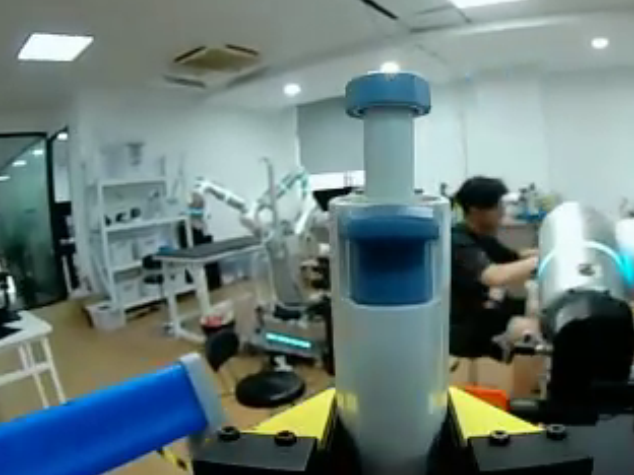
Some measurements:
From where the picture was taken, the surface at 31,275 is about 16 ft away.
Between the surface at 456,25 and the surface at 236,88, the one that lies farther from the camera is the surface at 236,88.
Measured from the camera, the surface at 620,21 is 9 ft away.
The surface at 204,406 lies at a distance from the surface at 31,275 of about 19 ft.
